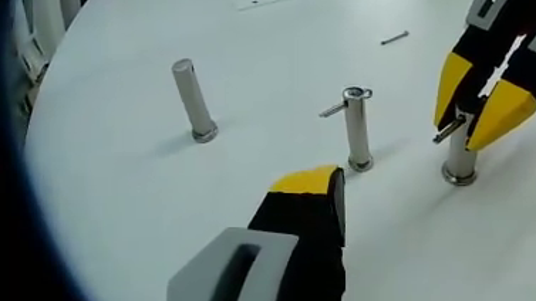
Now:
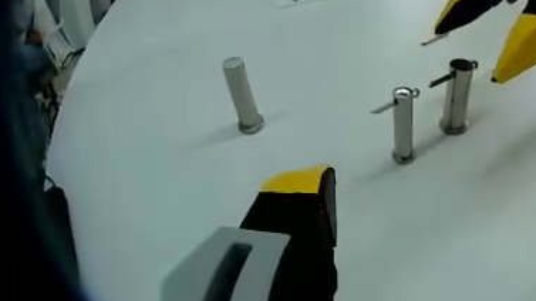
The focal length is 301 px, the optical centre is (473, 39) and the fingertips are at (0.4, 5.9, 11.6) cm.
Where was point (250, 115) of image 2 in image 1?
[203, 122]
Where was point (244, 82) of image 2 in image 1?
[195, 86]
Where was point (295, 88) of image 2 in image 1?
[249, 92]
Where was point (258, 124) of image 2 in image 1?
[211, 131]
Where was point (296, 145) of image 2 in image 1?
[251, 153]
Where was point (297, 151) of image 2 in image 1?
[253, 159]
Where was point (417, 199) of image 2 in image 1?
[377, 209]
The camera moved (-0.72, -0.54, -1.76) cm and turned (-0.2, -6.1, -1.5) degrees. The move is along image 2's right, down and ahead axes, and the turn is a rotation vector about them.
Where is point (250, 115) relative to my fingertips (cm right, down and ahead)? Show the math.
Match in image 1: (203, 122)
Lens distortion: too large to triangulate
Estimated depth ≈ 19.5 cm
Right of the camera ≈ -18.6 cm
Down from the camera ≈ 6.4 cm
From the fingertips = (right, down, depth) - fingertips = (-18.6, 6.4, 19.5) - (0.4, 5.9, 11.6) = (-19.0, 0.5, 7.9) cm
Is that point where the fingertips would close? no
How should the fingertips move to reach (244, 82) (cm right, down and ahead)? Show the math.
Match in image 1: (195, 86)
Lens distortion: too large to triangulate
Estimated depth ≈ 18.7 cm
Right of the camera ≈ -18.2 cm
Down from the camera ≈ 3.4 cm
From the fingertips = (right, down, depth) - fingertips = (-18.2, 3.4, 18.7) - (0.4, 5.9, 11.6) = (-18.6, -2.5, 7.1) cm
Is that point where the fingertips would close? no
